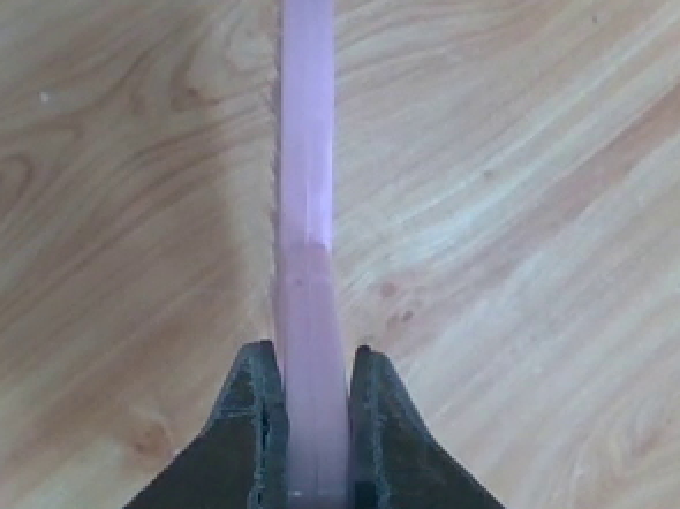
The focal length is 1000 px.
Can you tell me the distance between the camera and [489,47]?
13.62 inches

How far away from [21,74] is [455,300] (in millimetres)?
160

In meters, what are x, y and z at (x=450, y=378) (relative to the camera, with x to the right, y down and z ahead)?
(0.038, 0.043, 0.346)

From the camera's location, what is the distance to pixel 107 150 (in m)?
0.311

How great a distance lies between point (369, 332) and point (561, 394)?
0.076 metres

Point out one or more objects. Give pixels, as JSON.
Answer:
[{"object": "pale pink hand brush", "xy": [305, 176]}]

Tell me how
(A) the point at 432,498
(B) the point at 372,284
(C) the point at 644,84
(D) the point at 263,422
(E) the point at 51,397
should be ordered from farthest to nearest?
(C) the point at 644,84
(B) the point at 372,284
(E) the point at 51,397
(D) the point at 263,422
(A) the point at 432,498

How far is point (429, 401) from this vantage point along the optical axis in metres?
0.344

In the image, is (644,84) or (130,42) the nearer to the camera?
(130,42)

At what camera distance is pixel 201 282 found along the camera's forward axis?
0.321 m

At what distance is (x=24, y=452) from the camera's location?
0.308 metres

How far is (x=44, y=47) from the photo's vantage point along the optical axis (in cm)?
30.5

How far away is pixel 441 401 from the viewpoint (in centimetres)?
34.6

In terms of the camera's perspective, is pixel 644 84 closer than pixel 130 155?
No

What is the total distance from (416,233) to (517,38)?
0.078 metres

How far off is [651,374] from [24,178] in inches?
9.09

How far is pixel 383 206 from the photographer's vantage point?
13.27 inches

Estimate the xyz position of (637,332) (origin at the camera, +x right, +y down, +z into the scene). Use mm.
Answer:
(109, 29, 366)
